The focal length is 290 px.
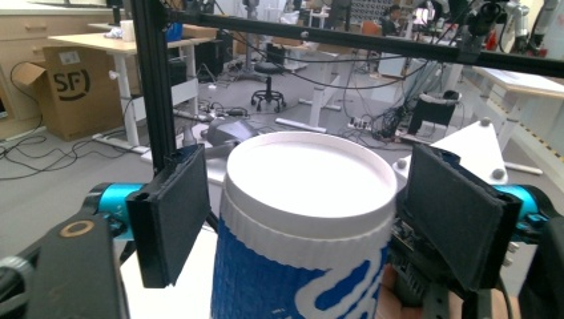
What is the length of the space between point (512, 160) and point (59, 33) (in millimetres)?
3889

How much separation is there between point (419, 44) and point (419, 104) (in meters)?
1.944

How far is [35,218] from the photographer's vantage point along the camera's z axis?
1409mm

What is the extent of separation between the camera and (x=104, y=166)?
1.854m

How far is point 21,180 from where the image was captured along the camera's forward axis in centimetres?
166.5

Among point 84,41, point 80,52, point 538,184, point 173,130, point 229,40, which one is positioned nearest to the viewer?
point 173,130

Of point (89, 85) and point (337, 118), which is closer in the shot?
point (89, 85)

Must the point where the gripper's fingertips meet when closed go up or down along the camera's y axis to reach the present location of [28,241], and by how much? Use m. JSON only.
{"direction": "down", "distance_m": 0.362}

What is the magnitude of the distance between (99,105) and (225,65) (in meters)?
2.289

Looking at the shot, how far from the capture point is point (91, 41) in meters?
1.773

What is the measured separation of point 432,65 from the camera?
2.635 m

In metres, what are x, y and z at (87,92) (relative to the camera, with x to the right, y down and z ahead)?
(-1.422, -0.488, 2.088)

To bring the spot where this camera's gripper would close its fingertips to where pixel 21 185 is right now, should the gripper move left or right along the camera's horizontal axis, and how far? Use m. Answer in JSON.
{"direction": "left", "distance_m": 1.480}

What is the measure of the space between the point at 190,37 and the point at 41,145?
1303 mm

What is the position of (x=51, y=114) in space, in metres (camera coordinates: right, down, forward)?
(-1.667, -0.319, 2.064)

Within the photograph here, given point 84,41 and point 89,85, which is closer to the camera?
point 84,41

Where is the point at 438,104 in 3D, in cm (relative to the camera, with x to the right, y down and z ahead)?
(133.2, -46.9, 245.3)

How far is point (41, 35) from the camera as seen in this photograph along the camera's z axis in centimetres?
208.9

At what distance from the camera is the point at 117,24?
7.775 ft

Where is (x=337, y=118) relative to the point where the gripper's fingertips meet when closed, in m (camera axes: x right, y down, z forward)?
(0.562, -0.427, 2.895)

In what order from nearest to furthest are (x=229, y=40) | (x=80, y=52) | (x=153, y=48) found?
(x=153, y=48) → (x=80, y=52) → (x=229, y=40)

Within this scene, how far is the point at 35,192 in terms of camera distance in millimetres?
1583

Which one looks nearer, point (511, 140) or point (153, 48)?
point (153, 48)

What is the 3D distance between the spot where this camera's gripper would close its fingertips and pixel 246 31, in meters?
0.921

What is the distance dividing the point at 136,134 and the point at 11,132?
2.995ft

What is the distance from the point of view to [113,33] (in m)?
1.901

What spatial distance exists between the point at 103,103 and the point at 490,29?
2417mm
